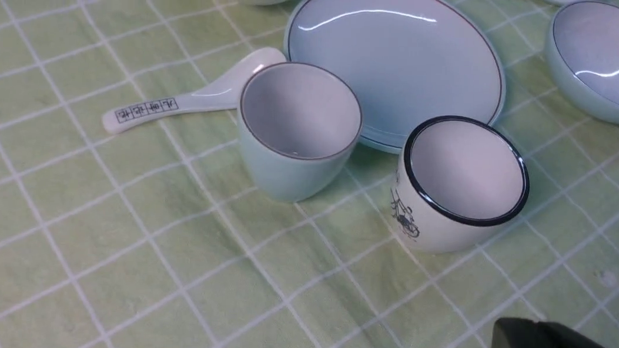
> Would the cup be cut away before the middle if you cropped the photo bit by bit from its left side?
no
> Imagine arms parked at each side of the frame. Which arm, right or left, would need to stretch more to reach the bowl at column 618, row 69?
left
